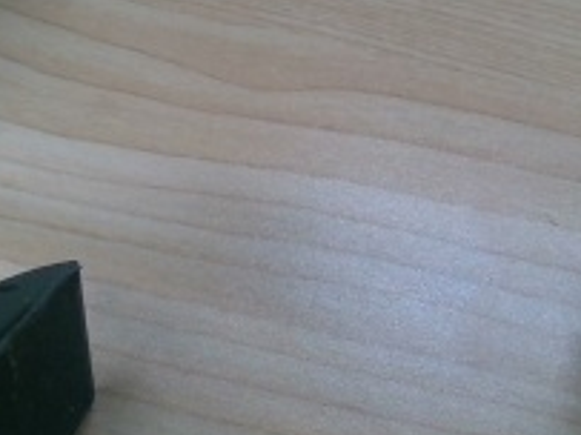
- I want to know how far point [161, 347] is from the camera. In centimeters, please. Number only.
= 9.5
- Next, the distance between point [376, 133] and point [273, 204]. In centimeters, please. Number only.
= 2.3
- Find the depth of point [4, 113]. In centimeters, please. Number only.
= 11.4
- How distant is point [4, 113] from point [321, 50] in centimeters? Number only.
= 5.9
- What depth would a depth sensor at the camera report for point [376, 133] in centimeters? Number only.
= 11.1
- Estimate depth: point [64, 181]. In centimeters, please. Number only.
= 10.8
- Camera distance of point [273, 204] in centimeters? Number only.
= 10.5
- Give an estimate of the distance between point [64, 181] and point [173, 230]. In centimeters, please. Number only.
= 2.1
